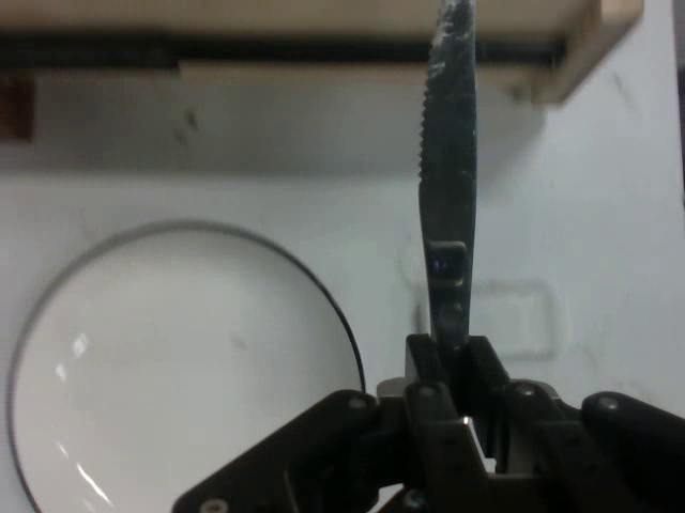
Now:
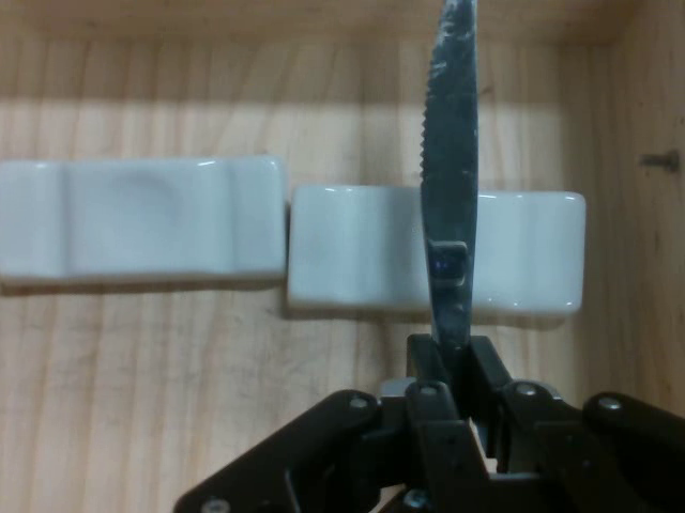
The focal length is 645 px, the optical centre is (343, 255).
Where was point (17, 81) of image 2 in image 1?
out of view
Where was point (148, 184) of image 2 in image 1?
out of view
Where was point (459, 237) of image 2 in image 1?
moved
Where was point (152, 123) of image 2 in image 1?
out of view
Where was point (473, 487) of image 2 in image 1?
on the gripper
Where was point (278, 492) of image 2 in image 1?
on the gripper
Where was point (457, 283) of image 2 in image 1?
moved
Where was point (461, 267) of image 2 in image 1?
moved
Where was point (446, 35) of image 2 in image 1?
moved
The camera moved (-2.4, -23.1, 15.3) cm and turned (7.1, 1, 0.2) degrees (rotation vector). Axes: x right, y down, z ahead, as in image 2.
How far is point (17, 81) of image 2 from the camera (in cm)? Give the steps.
Same point in image 1: out of view, so can't triangulate
Depth ≈ 25.7 cm
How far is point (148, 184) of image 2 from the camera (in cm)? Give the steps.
Same point in image 1: out of view, so can't triangulate
Depth ≈ 22.8 cm
